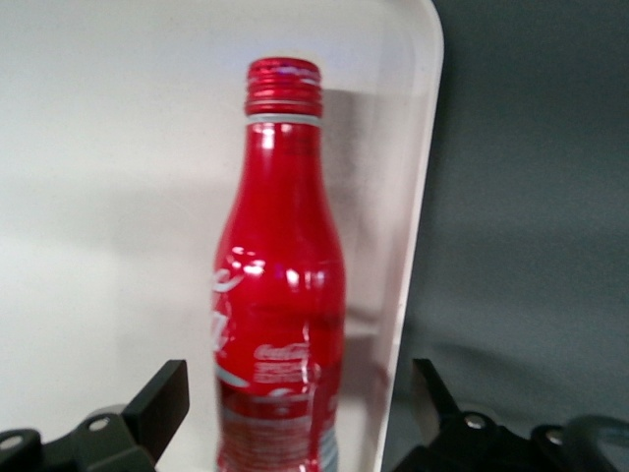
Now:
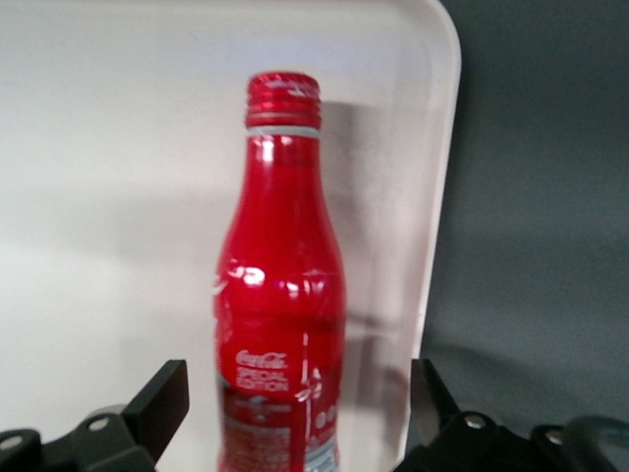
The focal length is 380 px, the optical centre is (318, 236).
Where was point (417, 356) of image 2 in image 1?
[398, 347]
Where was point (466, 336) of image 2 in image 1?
[447, 327]
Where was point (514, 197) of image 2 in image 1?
[496, 187]
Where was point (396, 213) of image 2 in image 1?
[378, 203]
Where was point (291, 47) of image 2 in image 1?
[273, 33]
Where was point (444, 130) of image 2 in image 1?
[427, 119]
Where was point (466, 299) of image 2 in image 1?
[447, 290]
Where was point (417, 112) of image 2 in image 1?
[400, 101]
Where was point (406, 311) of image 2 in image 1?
[387, 301]
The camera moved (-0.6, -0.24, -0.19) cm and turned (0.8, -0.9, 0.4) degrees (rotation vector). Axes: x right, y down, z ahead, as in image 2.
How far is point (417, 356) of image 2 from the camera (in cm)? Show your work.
Match in image 1: (398, 347)
Lens distortion: small
Corrected for the turn = (398, 347) rotated by (-0.8, 0.9, -0.4) degrees = (405, 353)
Parallax in x = 405 - 417 = -12 px
Pixels from centre = 405 - 318 = 87 px
Depth = (focal length * move right - pixels from centre * move ahead) / parallax = (380 * (-0.6) - 87 * (-0.19)) / (-12) = (-228 - (-16.53)) / (-12) = -211.47 / (-12) = 17.6 cm
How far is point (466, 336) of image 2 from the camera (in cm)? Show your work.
Match in image 1: (447, 327)
Lens distortion: small
Corrected for the turn = (447, 327) rotated by (-0.8, 0.9, -0.4) degrees = (455, 332)
Parallax in x = 455 - 466 = -11 px
Pixels from centre = 455 - 318 = 137 px
Depth = (focal length * move right - pixels from centre * move ahead) / parallax = (380 * (-0.6) - 137 * (-0.19)) / (-11) = (-228 - (-26.03)) / (-11) = -201.97 / (-11) = 18.4 cm
